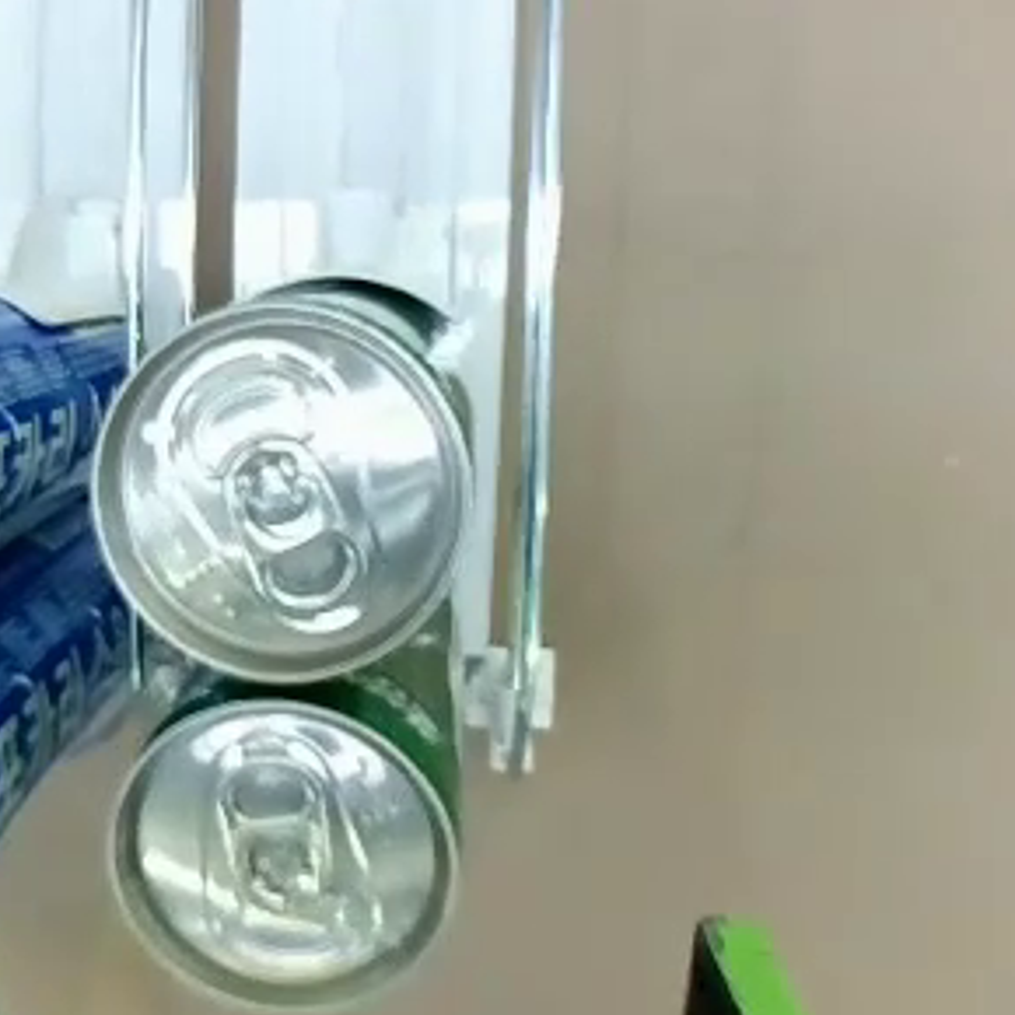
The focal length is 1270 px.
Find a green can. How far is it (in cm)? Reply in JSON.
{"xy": [285, 834], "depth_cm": 17.5}
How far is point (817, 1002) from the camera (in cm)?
33.5
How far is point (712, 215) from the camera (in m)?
0.285
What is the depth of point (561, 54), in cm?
27.8
